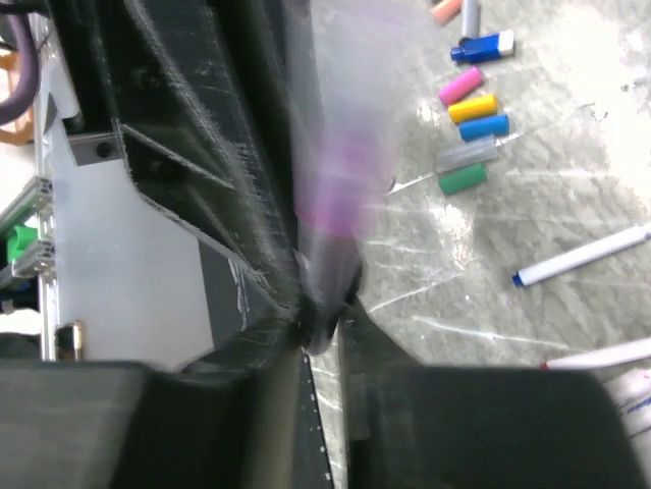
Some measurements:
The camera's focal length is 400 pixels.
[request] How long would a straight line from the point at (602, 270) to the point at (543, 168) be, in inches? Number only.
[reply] 2.8
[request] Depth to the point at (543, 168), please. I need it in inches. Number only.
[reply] 9.7
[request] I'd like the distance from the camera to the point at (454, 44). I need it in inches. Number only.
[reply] 11.4
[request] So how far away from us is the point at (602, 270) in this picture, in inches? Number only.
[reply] 8.9
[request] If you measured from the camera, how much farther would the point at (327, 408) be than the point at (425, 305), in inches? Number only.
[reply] 1.7
